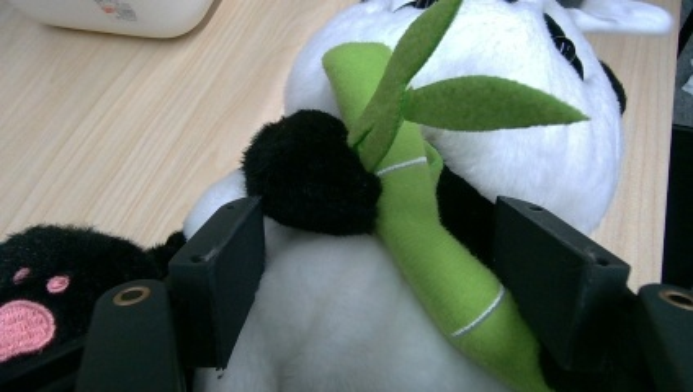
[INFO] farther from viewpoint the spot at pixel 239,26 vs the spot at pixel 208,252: spot at pixel 239,26
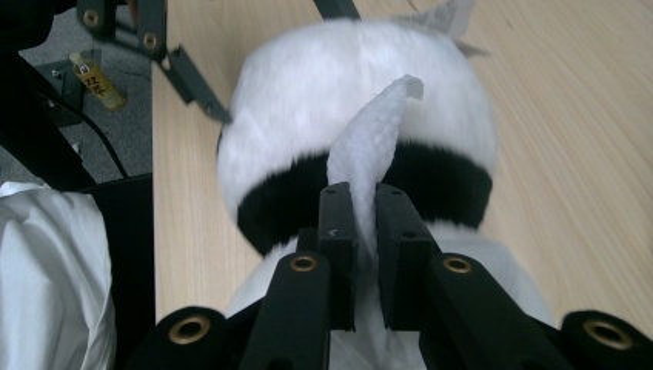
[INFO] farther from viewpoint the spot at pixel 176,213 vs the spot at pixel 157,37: spot at pixel 176,213
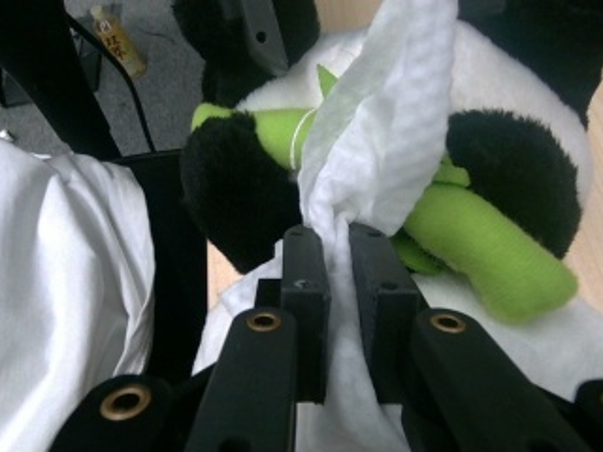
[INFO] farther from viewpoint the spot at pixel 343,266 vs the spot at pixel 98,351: spot at pixel 98,351
